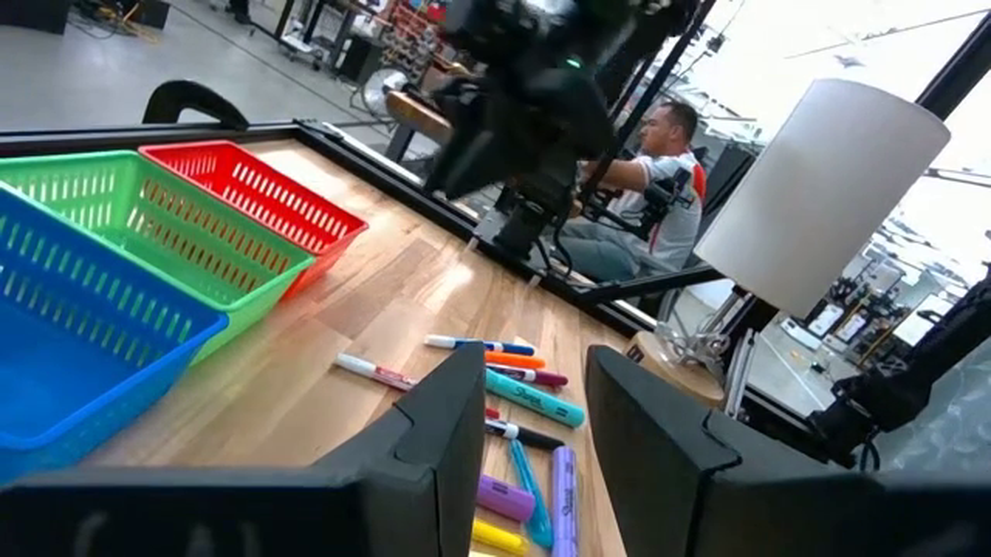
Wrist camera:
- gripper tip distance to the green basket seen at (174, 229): 0.361 meters
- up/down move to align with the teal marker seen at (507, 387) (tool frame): 0.185 meters down
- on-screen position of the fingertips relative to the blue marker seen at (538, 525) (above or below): above
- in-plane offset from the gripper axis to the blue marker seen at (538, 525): 0.015 meters to the right, 0.206 meters down
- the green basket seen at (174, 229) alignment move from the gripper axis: 0.249 meters to the left, 0.033 meters down
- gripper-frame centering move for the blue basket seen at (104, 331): 0.224 meters to the left, 0.061 meters down
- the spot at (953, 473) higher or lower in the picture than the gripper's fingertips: lower
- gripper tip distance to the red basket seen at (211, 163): 0.446 meters
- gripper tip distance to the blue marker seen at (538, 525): 0.260 meters
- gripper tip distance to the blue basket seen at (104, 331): 0.274 meters
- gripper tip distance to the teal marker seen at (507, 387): 0.346 meters
